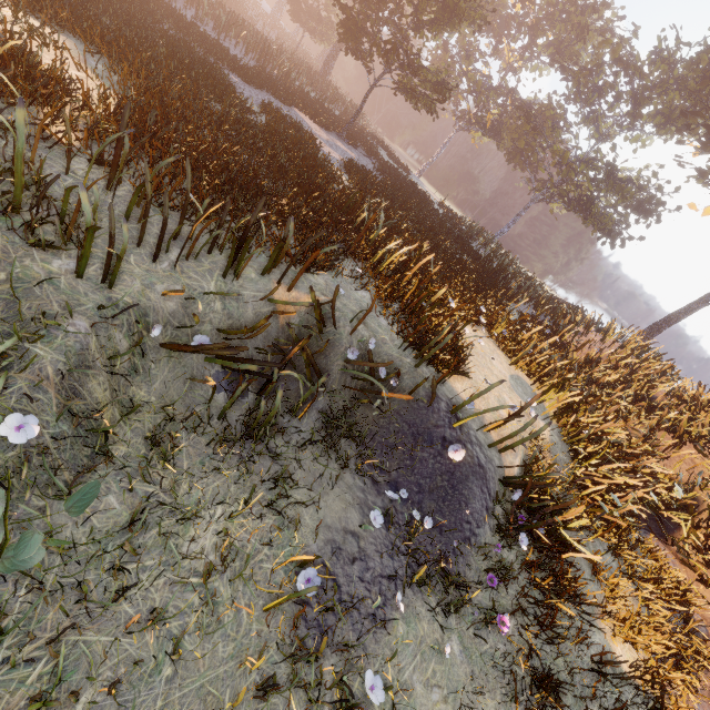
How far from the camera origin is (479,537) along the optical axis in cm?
563

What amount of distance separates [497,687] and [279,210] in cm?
852

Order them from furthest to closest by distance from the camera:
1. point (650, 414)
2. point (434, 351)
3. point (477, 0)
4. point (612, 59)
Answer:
1. point (612, 59)
2. point (477, 0)
3. point (650, 414)
4. point (434, 351)

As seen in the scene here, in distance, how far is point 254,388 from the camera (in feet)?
18.1

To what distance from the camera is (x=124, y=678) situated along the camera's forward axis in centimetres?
272

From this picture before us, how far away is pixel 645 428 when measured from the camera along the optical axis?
40.7 ft

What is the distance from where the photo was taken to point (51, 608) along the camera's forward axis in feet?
9.04

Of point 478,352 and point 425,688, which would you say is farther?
point 478,352

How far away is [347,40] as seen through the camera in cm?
1783

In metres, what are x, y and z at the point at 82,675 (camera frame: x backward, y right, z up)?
(-2.61, -2.00, -2.35)

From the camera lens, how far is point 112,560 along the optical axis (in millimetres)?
3143

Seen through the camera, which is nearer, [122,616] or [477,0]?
[122,616]

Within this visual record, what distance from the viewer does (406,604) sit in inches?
178

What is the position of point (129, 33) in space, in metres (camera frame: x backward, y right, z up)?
(-9.12, -5.80, 8.26)

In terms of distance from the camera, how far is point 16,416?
2.57 m

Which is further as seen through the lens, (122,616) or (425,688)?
(425,688)

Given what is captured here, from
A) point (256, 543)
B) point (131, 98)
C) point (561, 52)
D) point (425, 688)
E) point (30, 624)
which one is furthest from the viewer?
point (561, 52)

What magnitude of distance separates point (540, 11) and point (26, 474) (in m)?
45.2

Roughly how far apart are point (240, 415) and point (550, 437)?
25.0ft

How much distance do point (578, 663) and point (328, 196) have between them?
431 inches

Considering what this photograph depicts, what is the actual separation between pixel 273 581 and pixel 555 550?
18.6 ft

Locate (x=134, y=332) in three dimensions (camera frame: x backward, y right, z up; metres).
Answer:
(-3.97, -2.46, 0.25)

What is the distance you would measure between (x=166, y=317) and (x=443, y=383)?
4848 millimetres
